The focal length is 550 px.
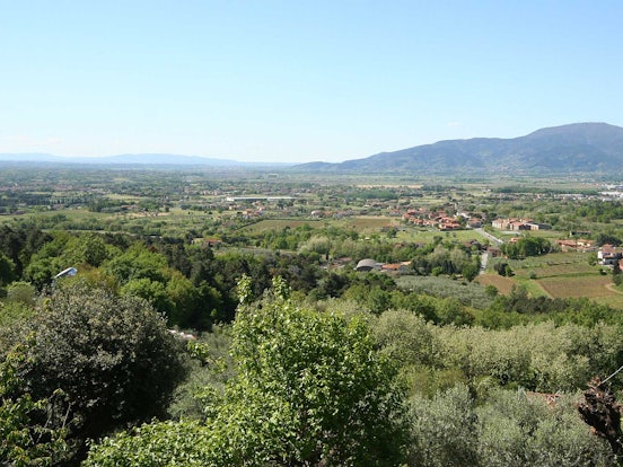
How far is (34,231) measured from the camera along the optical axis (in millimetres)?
39777

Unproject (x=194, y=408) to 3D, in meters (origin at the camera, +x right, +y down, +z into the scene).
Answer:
(-2.92, 4.41, 14.13)

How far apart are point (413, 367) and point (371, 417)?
1128 centimetres

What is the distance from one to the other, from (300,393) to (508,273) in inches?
1906

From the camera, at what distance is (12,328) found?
1263 centimetres

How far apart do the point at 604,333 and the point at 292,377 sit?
65.7 ft

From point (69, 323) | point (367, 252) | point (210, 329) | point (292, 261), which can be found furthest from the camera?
point (367, 252)

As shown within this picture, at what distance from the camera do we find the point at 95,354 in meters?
12.5

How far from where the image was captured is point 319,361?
25.9 ft

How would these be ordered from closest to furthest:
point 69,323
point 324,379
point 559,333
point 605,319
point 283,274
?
point 324,379 → point 69,323 → point 559,333 → point 605,319 → point 283,274

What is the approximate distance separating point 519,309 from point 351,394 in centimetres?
2908

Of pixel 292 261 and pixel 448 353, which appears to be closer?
pixel 448 353

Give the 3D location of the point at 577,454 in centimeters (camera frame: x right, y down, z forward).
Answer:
(494, 411, 1004)

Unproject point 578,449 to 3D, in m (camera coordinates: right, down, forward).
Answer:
(4.94, 4.00, 10.00)

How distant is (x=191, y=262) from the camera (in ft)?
126

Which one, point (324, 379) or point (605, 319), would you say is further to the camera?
point (605, 319)

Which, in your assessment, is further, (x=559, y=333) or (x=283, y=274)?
(x=283, y=274)

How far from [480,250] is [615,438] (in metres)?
62.4

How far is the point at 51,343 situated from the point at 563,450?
1065 centimetres

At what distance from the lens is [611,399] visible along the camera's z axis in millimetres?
6071

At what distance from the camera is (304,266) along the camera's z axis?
46993 millimetres

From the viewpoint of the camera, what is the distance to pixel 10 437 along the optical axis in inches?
205

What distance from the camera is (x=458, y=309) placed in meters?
30.7
